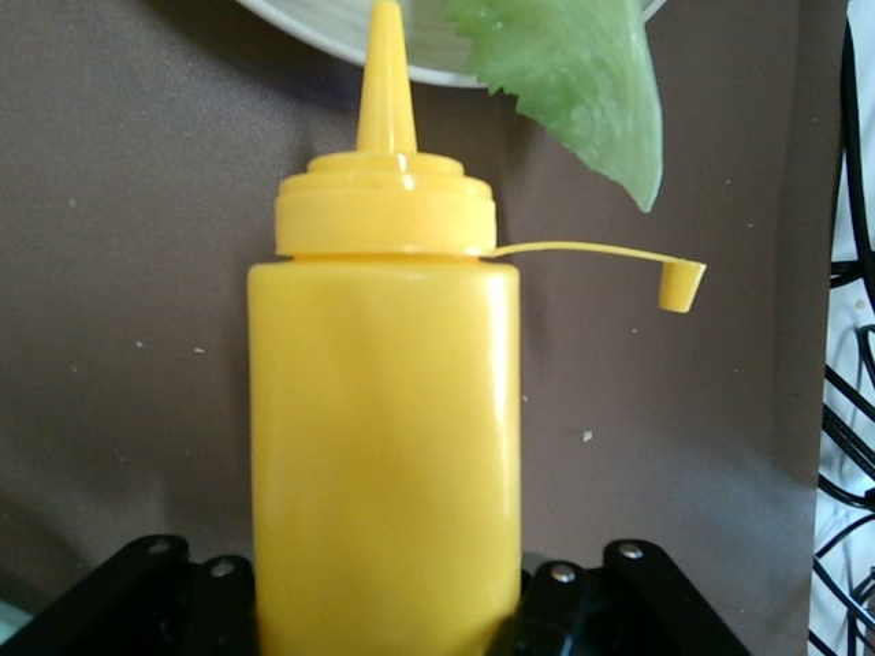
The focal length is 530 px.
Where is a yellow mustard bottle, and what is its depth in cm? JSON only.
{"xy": [384, 331], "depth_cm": 7.7}
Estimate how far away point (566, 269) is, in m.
0.190
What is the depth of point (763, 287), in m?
0.236
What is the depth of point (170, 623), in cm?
9.6
